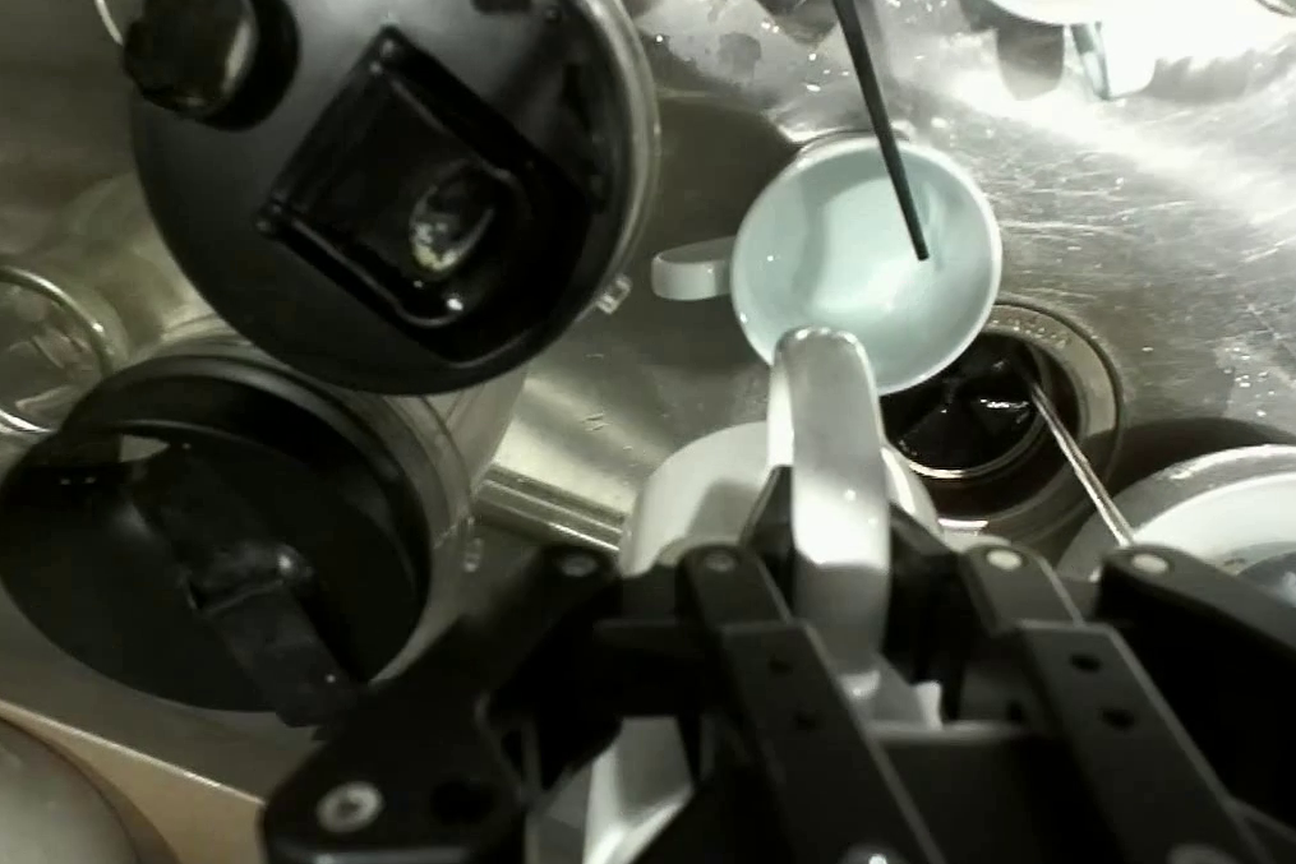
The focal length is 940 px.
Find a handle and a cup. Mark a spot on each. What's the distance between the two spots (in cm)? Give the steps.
Handle: pixel (691, 266), depth ≈ 32.6 cm
Cup: pixel (816, 266), depth ≈ 36.9 cm
Difference across the image ≈ 5.2 cm
Depth difference = 36.9 − 32.6 = 4.3 cm
Straight-line distance = √(difference across the image² + depth difference²) = √(5.2² + 4.3²) = 6.7 cm
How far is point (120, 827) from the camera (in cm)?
28.4
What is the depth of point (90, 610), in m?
0.225
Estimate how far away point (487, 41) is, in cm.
16.7
